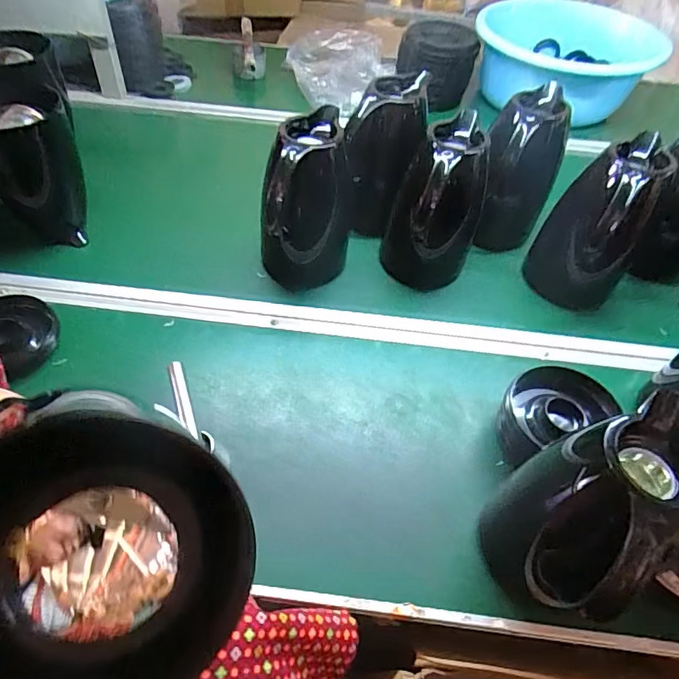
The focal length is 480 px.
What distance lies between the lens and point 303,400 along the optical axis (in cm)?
58.4

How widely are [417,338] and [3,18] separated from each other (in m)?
0.936

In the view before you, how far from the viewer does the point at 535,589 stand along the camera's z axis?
0.448 m

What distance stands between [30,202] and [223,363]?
0.356 m

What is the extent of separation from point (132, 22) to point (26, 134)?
48.9cm

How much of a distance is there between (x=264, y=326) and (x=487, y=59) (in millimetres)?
798

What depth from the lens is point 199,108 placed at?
38.69 inches

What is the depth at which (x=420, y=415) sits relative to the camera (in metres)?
0.591

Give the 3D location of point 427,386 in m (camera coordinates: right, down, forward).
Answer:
(0.108, 0.062, 0.619)

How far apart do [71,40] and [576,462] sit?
1.083 meters

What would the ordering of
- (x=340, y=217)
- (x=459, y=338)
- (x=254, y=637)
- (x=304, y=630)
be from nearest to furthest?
1. (x=254, y=637)
2. (x=304, y=630)
3. (x=459, y=338)
4. (x=340, y=217)

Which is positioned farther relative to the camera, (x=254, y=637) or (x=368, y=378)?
(x=368, y=378)

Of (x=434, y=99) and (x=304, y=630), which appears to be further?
(x=434, y=99)

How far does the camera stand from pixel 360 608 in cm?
44.3

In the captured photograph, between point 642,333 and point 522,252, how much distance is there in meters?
0.206

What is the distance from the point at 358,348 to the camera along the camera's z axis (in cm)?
64.8

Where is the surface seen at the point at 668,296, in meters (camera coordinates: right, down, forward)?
(0.483, -0.060, 0.770)

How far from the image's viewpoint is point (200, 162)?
36.45 inches

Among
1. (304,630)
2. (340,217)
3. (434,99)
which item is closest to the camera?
(304,630)

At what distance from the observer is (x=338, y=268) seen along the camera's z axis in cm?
75.4

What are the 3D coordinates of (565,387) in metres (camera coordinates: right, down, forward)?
(0.256, 0.058, 0.578)

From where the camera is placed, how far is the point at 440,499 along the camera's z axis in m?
0.526
